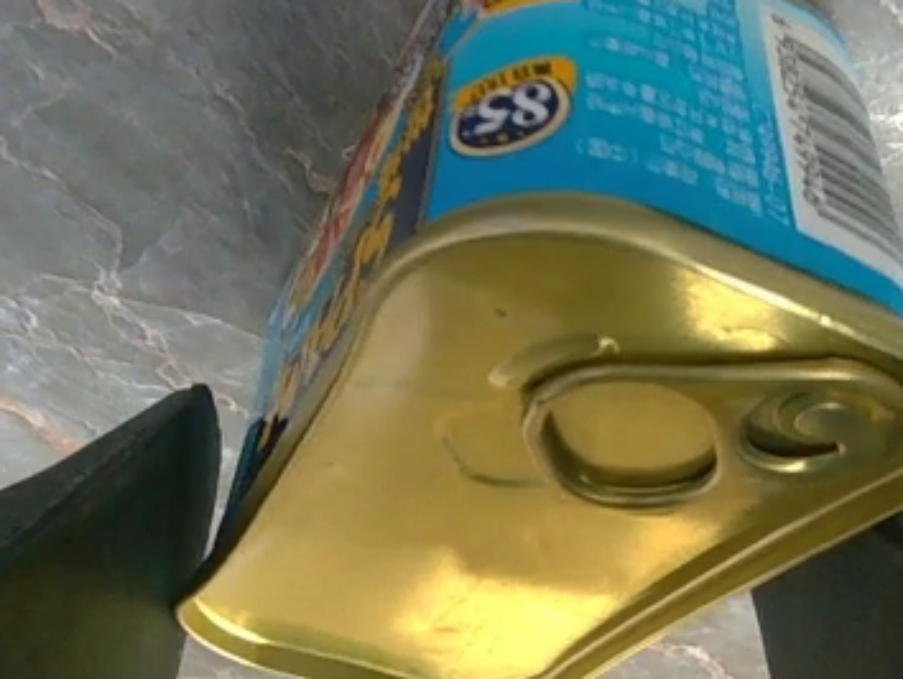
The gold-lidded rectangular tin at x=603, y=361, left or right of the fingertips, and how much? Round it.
I'd say 1 cm right.
